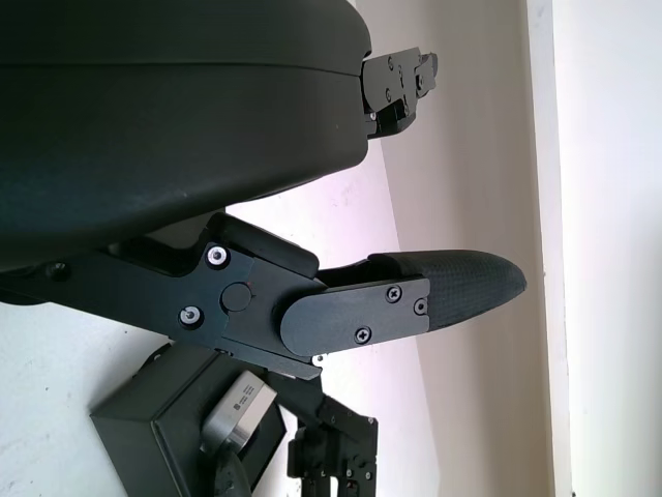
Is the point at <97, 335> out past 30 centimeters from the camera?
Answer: no
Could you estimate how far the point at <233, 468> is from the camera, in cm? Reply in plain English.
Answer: The camera sees the point at <233, 468> at a depth of 17.2 centimeters.
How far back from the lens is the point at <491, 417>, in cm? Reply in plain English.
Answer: The camera is separated from the point at <491, 417> by 53.4 centimeters.
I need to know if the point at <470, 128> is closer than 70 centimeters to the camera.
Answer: yes
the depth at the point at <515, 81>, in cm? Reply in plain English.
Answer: The estimated depth of the point at <515, 81> from the camera is 36.7 centimeters.
